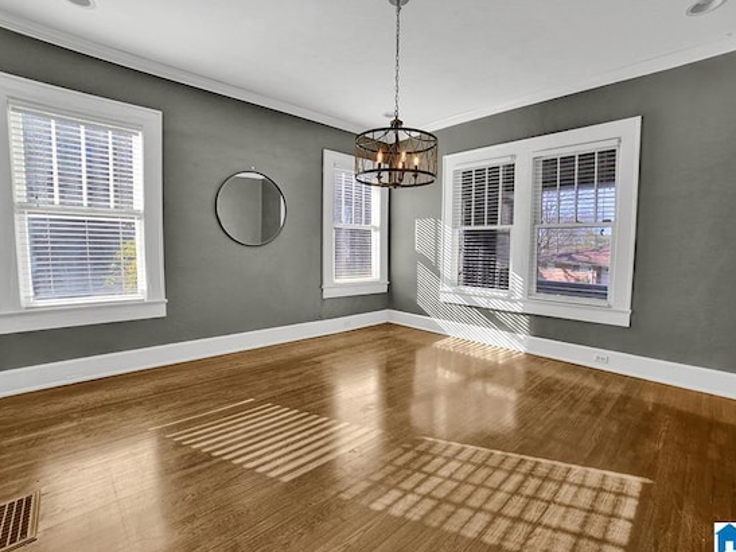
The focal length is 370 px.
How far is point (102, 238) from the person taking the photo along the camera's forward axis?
340cm

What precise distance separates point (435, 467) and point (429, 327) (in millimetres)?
3339

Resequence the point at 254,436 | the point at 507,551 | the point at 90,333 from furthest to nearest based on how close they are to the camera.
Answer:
1. the point at 90,333
2. the point at 254,436
3. the point at 507,551

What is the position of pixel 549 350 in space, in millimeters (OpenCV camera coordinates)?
(2038, 835, 4029)

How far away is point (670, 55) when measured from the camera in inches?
122

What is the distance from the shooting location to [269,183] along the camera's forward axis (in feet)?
14.6

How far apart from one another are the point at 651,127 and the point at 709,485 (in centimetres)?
295

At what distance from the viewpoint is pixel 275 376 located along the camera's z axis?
3.54 meters

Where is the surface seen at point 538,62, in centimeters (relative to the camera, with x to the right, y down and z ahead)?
(157, -195, 329)

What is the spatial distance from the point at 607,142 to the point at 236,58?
363 centimetres

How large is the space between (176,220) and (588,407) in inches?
161

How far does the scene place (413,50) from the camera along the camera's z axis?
10.3ft

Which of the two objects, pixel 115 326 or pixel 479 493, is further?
pixel 115 326

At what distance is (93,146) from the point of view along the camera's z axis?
3.32 metres

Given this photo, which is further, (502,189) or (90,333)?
(502,189)

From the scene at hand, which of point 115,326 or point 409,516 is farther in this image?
point 115,326

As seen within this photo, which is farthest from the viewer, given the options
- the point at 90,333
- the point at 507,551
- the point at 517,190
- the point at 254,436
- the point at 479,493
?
the point at 517,190

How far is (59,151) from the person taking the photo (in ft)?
10.4

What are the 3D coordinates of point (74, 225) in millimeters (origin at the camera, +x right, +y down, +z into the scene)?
(-2486, -430, 3256)

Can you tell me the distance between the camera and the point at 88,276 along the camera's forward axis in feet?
11.0

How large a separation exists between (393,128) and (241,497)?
2.21 m

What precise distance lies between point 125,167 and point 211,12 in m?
1.62

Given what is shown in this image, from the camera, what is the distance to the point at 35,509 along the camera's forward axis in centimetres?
178
